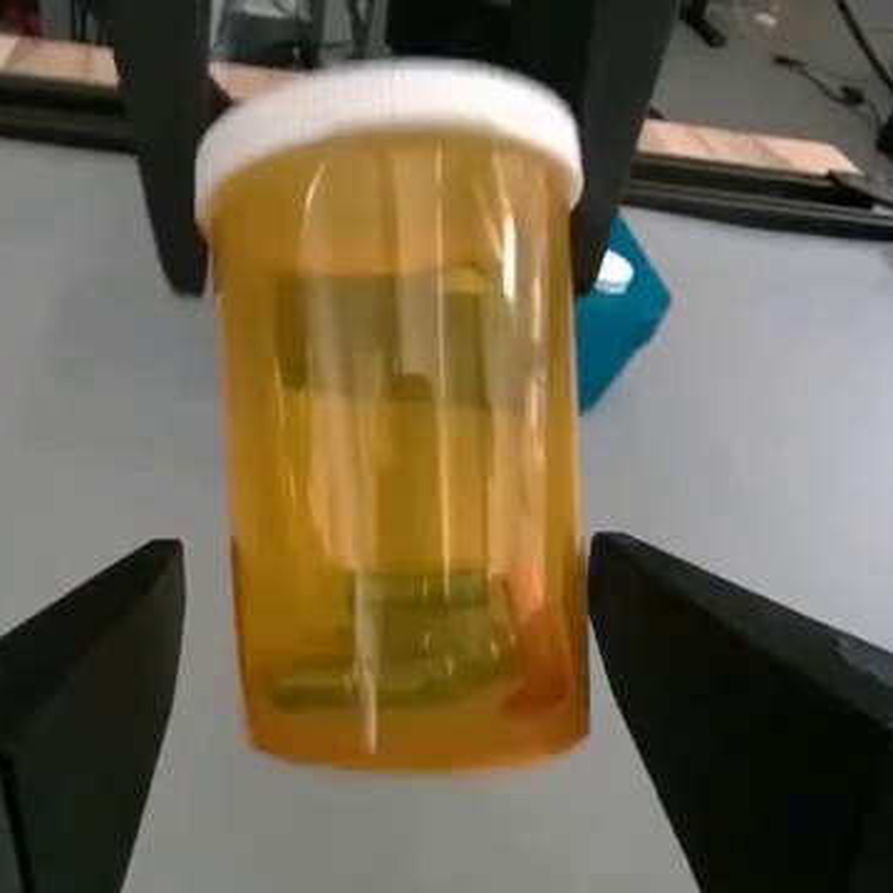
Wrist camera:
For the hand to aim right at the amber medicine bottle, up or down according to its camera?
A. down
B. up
B
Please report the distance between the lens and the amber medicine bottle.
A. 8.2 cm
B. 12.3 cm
A
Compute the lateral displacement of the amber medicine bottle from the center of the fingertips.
left 0.4 cm
